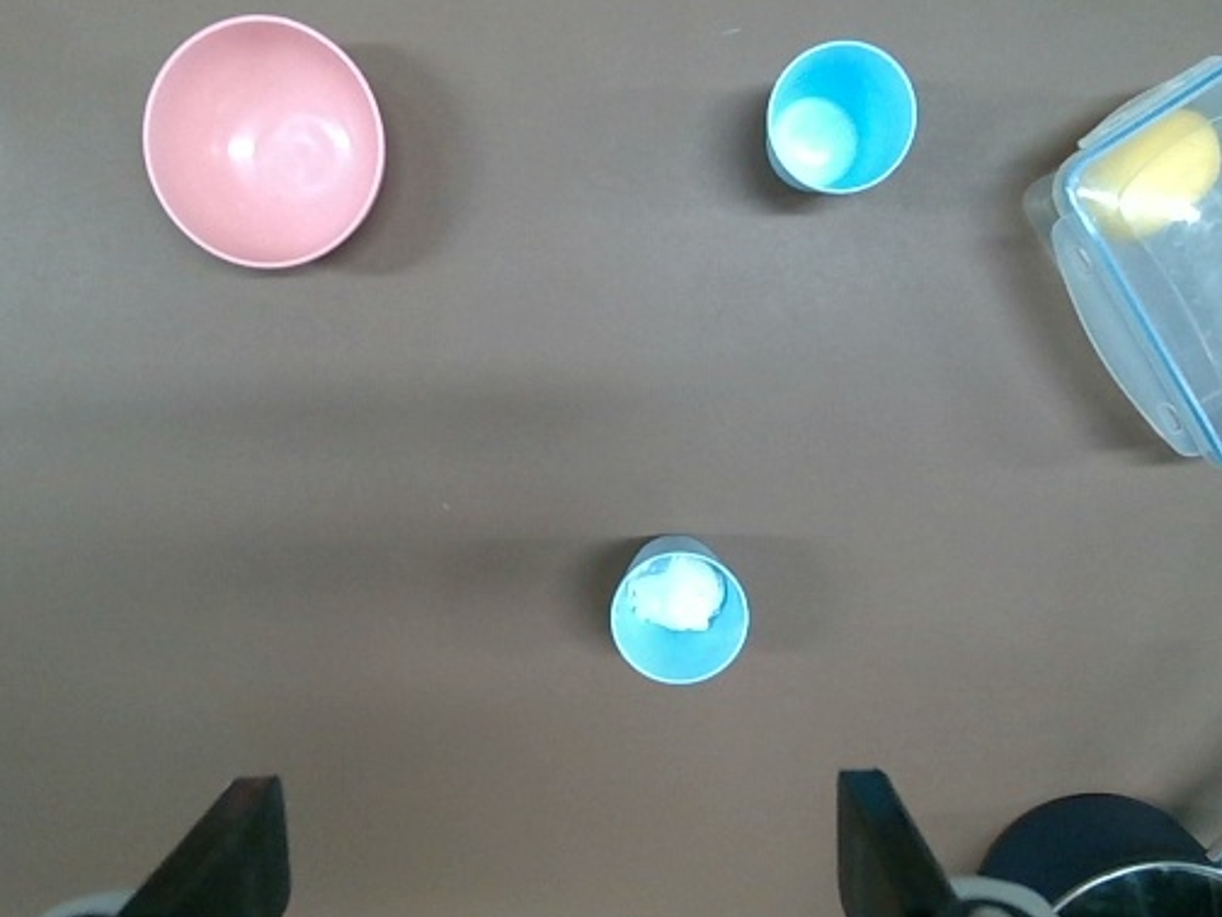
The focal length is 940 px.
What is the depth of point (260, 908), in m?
0.140
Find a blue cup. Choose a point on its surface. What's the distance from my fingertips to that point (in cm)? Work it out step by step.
Where the fingertips would meet: at (564, 784), depth: about 16.4 cm
Blue cup: at (844, 100), depth: about 54.6 cm
Ahead = object depth - fingertip depth = 54.6 - 16.4 = 38.2 cm
Right of the fingertips: about 13.8 cm
Down from the fingertips: about -25.9 cm
Straight-line distance = sqrt(ahead^2 + right^2 + down^2) = sqrt(38.2^2 + 13.8^2 + (-25.9)^2) = 48.2 cm
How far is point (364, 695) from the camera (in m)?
0.619
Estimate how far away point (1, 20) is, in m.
0.558
